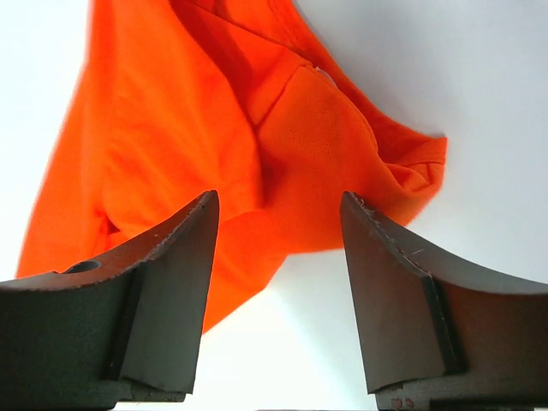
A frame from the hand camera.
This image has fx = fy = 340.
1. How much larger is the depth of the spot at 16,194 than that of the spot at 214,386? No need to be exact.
The difference in camera distance, the spot at 16,194 minus the spot at 214,386, is 7 cm.
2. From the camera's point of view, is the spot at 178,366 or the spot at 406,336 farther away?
Given the spot at 406,336 and the spot at 178,366, the farther one from the lens is the spot at 178,366.
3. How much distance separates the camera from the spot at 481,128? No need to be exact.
The camera's distance to the spot at 481,128 comes out to 18 cm.
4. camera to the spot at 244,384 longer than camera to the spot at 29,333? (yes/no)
yes
